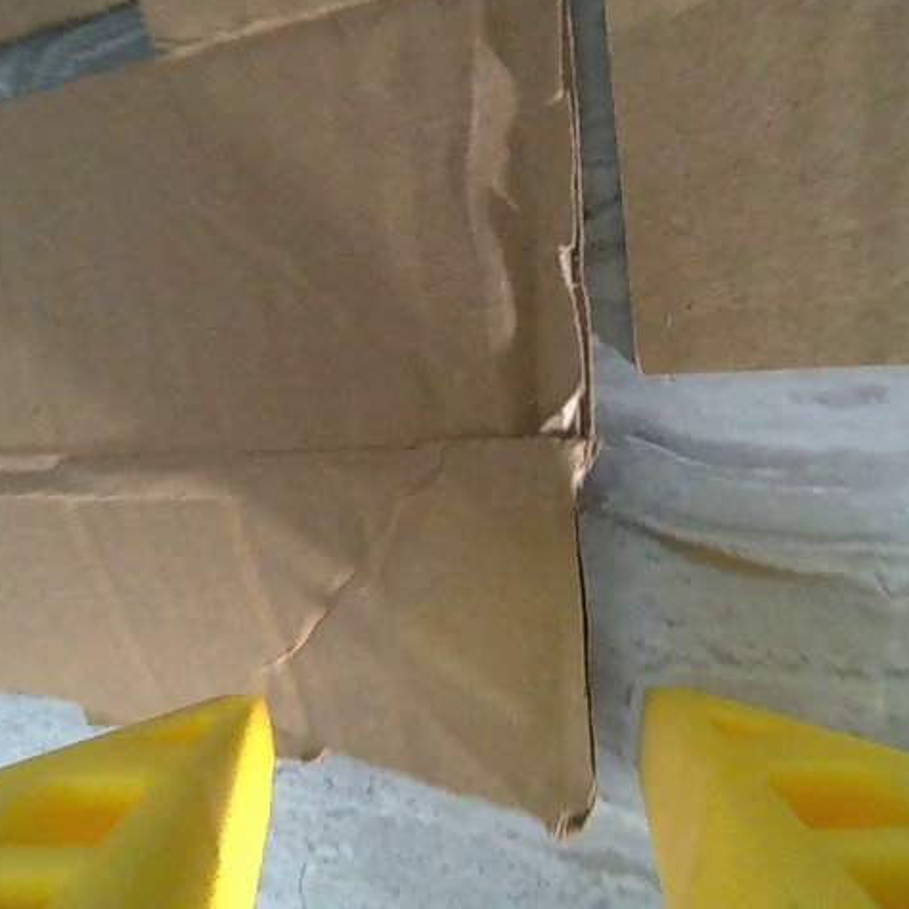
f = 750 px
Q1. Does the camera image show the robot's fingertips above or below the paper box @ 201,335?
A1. Below

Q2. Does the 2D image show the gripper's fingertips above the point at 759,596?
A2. No

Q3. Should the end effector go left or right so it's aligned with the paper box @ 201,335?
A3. Left

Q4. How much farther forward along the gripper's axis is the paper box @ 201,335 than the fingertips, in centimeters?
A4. 3.3 cm

